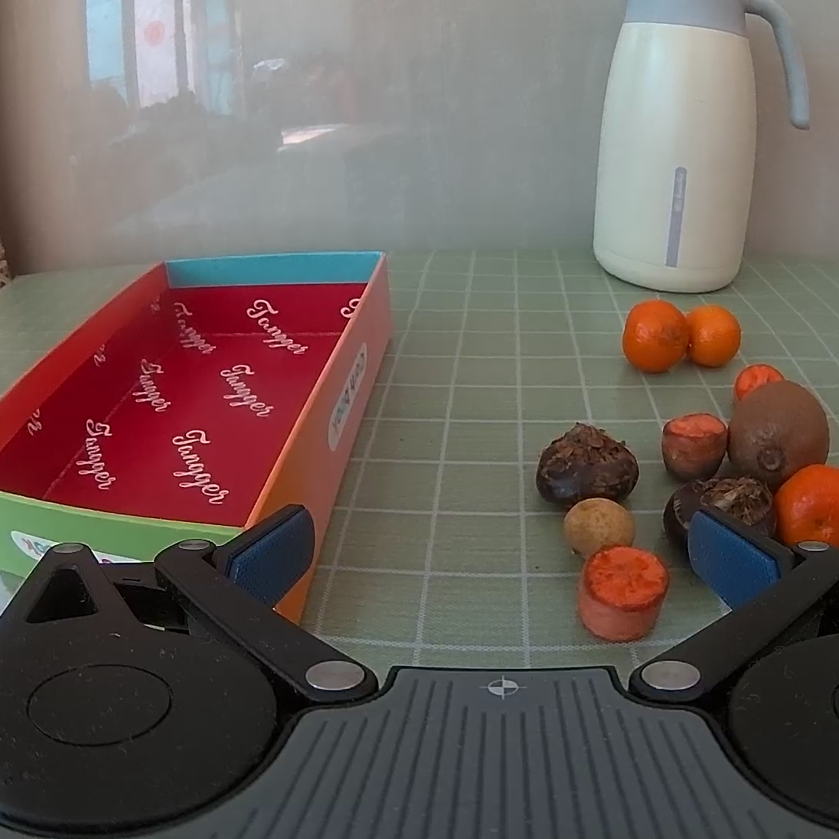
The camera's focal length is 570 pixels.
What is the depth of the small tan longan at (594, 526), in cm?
21.5
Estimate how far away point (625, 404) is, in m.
0.30
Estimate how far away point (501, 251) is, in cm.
50.8
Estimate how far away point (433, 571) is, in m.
0.21
